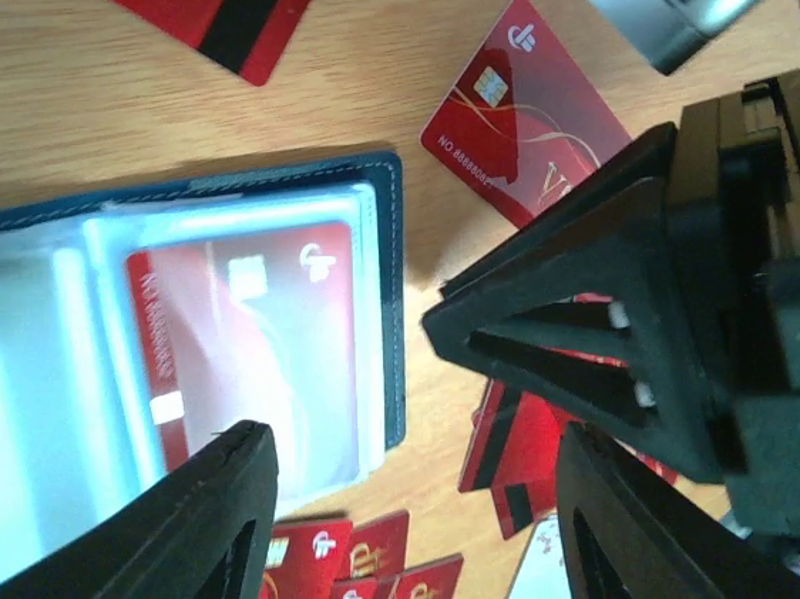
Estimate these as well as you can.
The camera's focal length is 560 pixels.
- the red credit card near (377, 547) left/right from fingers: Left 1.5 centimeters.
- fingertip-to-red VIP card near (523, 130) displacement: Right 3.3 centimeters; up 3.0 centimeters; forward 10.8 centimeters.
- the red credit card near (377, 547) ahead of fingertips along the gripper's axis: 7.1 centimeters.
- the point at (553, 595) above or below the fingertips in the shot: Below.
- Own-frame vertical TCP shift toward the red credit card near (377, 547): Down.
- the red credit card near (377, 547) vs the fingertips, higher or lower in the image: Lower.
